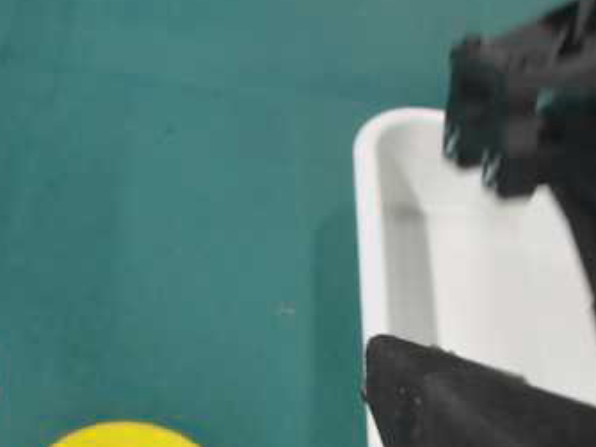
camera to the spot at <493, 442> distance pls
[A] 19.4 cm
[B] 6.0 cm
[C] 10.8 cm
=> C
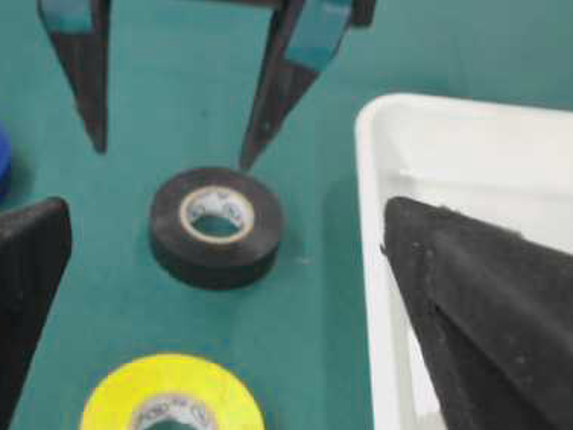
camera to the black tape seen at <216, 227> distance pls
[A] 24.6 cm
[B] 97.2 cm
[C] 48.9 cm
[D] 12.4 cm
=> C
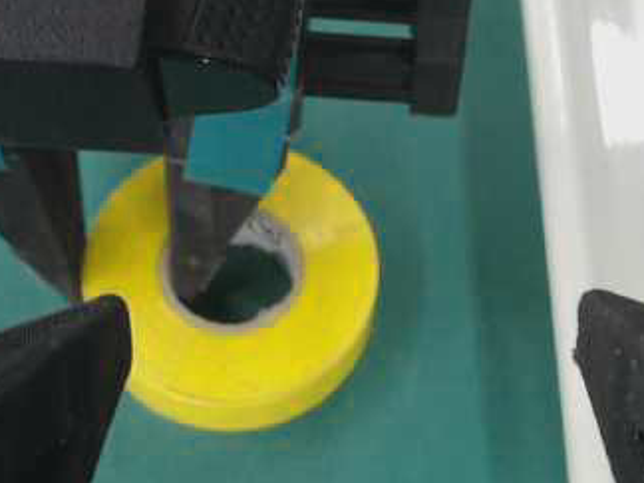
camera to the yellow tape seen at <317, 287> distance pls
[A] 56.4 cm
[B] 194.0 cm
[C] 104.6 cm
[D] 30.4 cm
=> D
